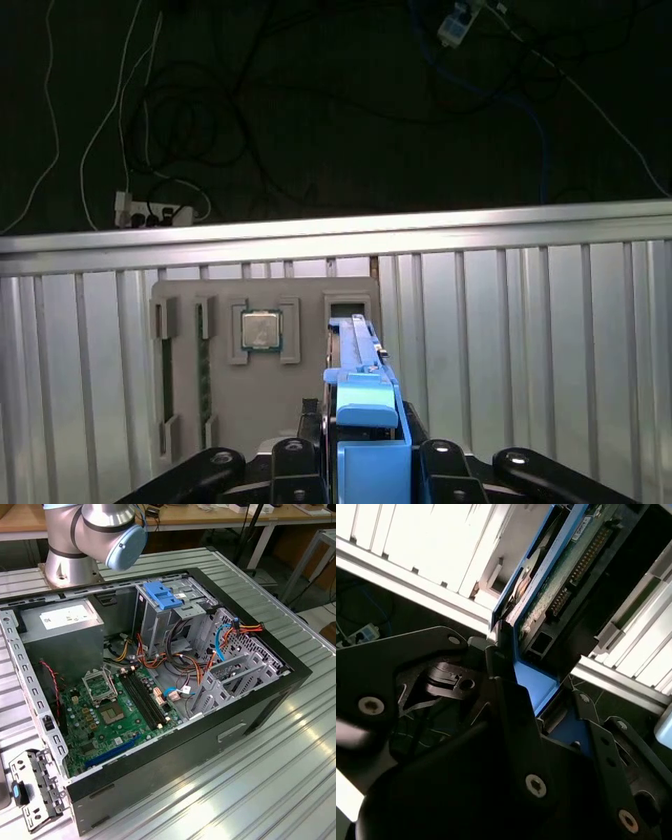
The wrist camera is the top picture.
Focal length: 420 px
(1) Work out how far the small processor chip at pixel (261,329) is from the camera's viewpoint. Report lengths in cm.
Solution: Around 37.0 centimetres
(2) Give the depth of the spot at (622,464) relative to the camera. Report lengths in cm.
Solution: Around 39.2 centimetres
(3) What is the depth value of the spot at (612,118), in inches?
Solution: Around 48.2 inches
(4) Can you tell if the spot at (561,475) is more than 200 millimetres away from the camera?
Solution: No
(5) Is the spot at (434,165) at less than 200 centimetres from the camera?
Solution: Yes
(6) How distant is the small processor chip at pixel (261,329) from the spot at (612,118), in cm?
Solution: Around 132.2 centimetres
